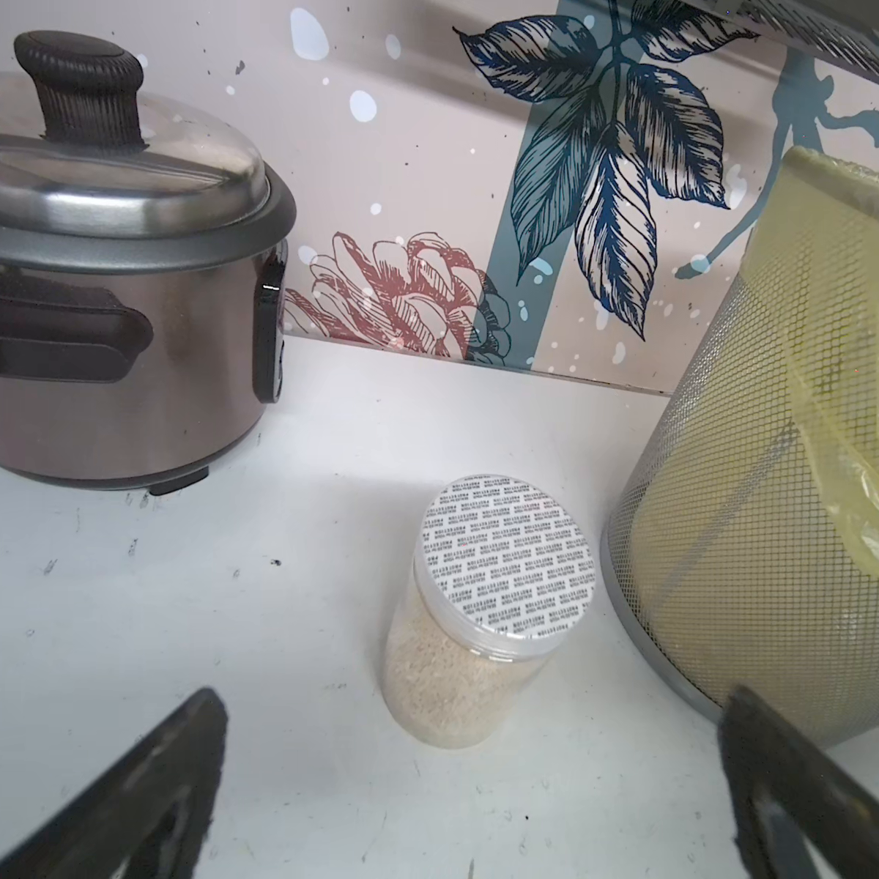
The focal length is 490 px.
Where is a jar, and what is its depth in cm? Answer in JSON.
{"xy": [502, 578], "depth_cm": 21.2}
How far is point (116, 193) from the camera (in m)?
0.225
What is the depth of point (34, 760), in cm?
22.2
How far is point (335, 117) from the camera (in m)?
0.445
